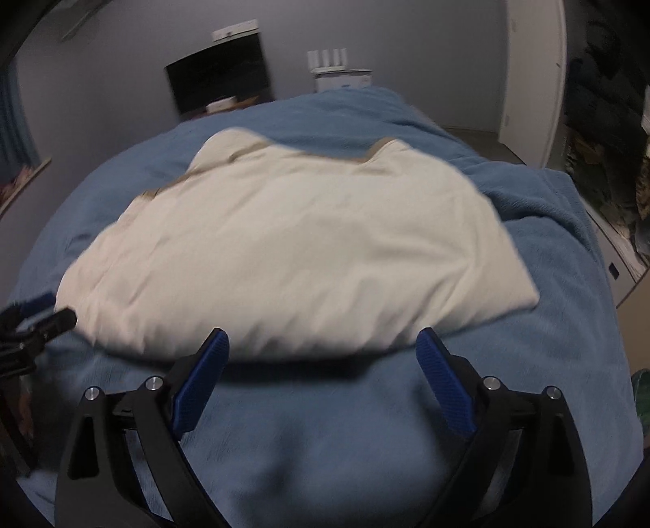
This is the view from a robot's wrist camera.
**How much distance separates the camera from the spot at pixel (255,172)? Round it. Tell me briefly.**
31 cm or so.

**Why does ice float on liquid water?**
Ice floats because water expands as it freezes, making it less dense than the liquid.

**From this vantage point, how far off is the blue bedspread seen at (325,438)? Round it. Tell me briefly.**
Estimated at 16 cm.

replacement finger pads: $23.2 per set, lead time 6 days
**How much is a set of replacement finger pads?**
A set of replacement finger pads costs $23.2.

**distance camera the spot at pixel (352,123)
Round it. Tell me briefly.**
Roughly 49 cm from the viewpoint.

**Guess how far the spot at pixel (269,130) is from the lens. Round it. Answer in a sentence.**
I'd estimate 57 cm.

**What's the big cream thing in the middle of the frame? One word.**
Pillow

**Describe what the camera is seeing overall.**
A cream-coloured pillow lies across a blue blanket, with black gripper fingers with blue pads in the foreground. Behind it are grey walls, a dark screen and a white door. Another blue-padded gripper finger shows at the left edge.

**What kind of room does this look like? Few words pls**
A bedroom

